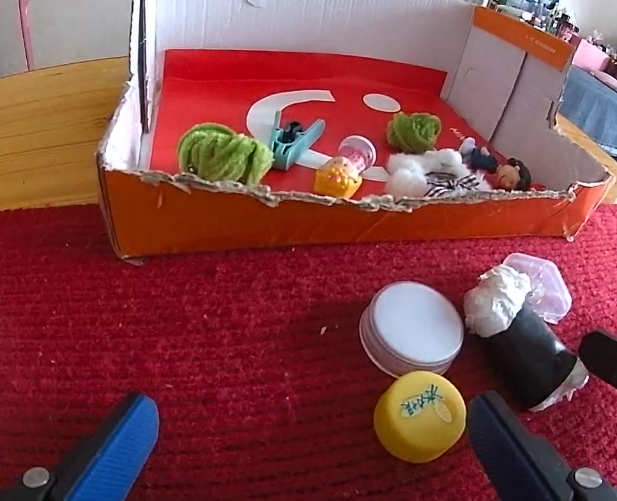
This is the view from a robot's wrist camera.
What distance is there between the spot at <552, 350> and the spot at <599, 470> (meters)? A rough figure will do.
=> roughly 0.06 meters
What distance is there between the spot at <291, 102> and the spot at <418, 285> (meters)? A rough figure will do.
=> roughly 0.19 meters
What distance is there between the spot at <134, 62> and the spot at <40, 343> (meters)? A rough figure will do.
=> roughly 0.15 meters
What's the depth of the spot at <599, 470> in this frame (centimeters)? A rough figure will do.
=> roughly 11 centimeters
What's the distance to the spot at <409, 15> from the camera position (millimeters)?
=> roughly 294 millimeters
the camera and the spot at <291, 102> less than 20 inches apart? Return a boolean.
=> true
